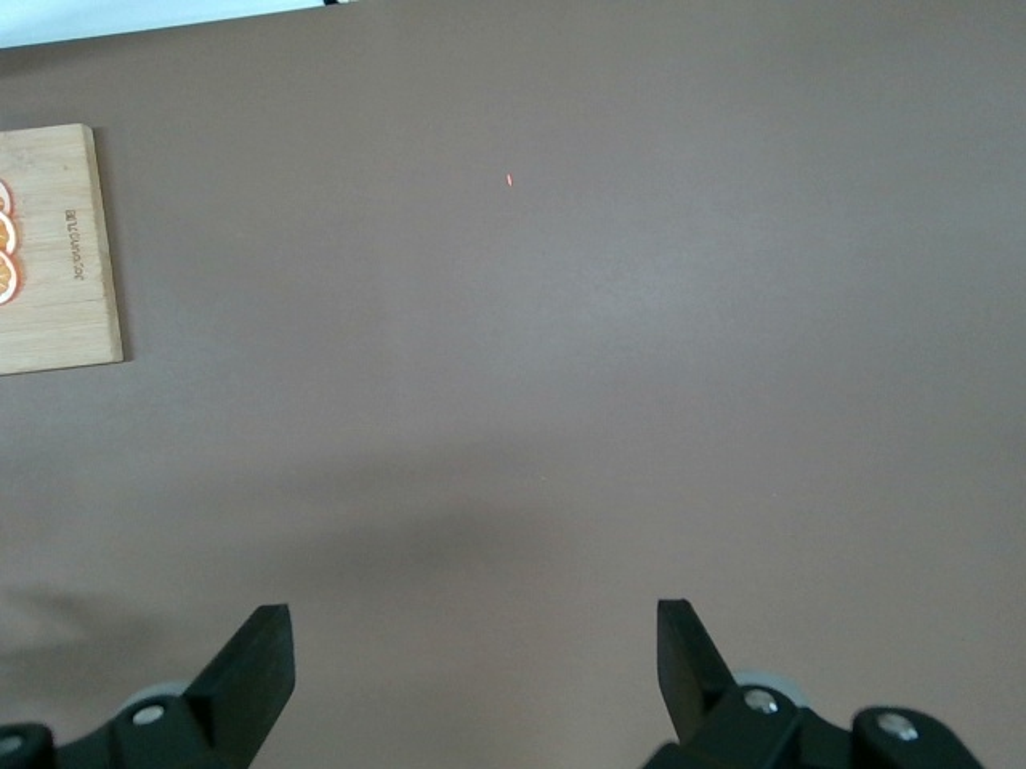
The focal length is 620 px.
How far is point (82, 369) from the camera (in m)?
0.64
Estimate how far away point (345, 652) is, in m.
0.65
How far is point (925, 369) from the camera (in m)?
0.61
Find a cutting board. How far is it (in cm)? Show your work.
Pixel: (58, 308)
Opposite edges: (34, 128), (62, 367)
Apparent size = sqrt((62 - 34)^2 + (367 - 128)^2) = 241 px
Actual size ≈ 23.7 cm
Distance = focal length * actual size / apparent size = 620 * 23.7 / 241 = 61.0 cm
